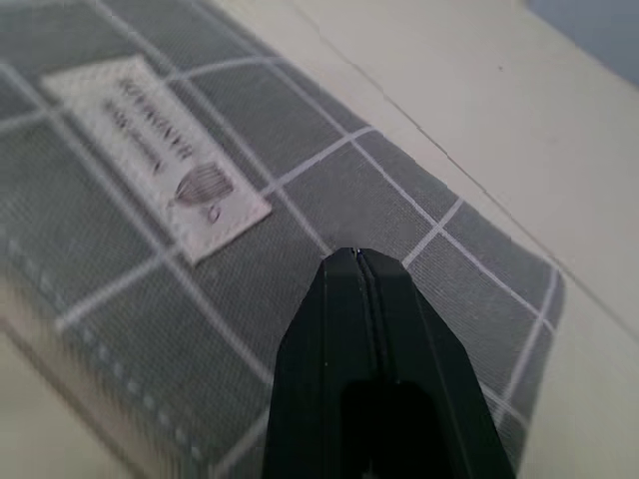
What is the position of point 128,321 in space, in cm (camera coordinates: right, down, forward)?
(-3.6, 1.6, 7.6)

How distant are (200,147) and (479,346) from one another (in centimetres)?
9.4

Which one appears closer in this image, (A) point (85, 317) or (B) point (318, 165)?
(A) point (85, 317)

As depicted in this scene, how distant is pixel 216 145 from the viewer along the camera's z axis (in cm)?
10.8

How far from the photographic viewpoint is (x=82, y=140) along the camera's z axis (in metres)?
0.093

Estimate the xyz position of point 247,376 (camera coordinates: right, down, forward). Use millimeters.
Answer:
(-14, 28, 81)

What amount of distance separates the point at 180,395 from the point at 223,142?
0.067 m

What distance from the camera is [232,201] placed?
9.9cm

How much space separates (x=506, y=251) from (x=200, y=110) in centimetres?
11.2

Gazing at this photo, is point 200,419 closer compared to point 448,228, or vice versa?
point 200,419

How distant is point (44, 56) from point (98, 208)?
0.160 ft

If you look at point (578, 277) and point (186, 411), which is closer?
point (186, 411)

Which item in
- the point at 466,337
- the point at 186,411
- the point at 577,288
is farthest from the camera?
the point at 577,288

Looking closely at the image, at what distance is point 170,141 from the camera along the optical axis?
4.05 inches

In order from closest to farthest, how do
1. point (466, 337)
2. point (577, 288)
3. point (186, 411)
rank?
point (186, 411), point (466, 337), point (577, 288)

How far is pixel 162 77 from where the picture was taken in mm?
114

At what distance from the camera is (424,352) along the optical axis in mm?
61

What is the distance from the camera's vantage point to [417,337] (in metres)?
0.063

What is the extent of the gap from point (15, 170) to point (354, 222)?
0.273 ft

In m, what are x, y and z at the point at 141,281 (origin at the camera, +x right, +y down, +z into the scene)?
(-0.036, 0.009, 0.081)

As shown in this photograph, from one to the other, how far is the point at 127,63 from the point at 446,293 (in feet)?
0.371

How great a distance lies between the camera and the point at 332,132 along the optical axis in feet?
0.431

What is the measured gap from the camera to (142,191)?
0.092 metres
